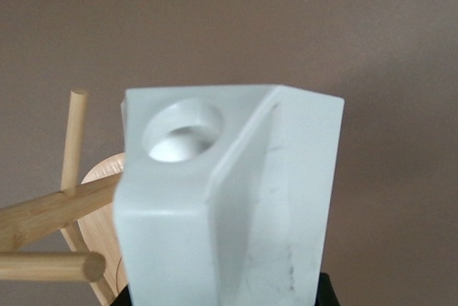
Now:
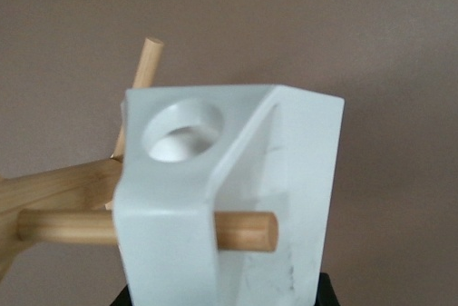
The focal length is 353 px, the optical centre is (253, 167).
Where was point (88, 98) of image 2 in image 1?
[57, 130]
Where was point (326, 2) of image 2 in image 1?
[270, 25]
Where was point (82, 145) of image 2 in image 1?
[54, 173]
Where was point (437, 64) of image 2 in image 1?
[380, 75]
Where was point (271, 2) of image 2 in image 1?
[218, 29]
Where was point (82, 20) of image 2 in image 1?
[47, 60]
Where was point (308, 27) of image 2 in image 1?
[254, 50]
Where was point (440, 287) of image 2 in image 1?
[400, 285]
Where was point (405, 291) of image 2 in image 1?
[367, 291]
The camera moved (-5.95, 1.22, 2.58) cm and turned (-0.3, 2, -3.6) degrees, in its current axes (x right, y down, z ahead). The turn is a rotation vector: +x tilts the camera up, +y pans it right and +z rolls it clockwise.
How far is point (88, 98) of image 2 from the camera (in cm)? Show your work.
In image 1: (57, 130)
Lens distortion: small
With the camera's turn undone = (57, 130) rotated by (0.3, -2, 3.6) degrees = (43, 114)
Parallax in x = 43 − 88 = -45 px
Pixels from centre = 43 − 253 = -210 px
Depth = (focal length × move right − pixels from centre × move ahead) / parallax = (353 × (-5.95) − (-210) × 2.58) / (-45) = (-2100.35 − (-541.8)) / (-45) = -1558.55 / (-45) = 34.6 cm
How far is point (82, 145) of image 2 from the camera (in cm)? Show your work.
In image 1: (54, 173)
Lens distortion: small
With the camera's turn undone = (54, 173) rotated by (0.3, -2, 3.6) degrees = (38, 158)
Parallax in x = 38 − 82 = -44 px
Pixels from centre = 38 − 253 = -215 px
Depth = (focal length × move right − pixels from centre × move ahead) / parallax = (353 × (-5.95) − (-215) × 2.58) / (-44) = (-2100.35 − (-554.7)) / (-44) = -1545.65 / (-44) = 35.1 cm
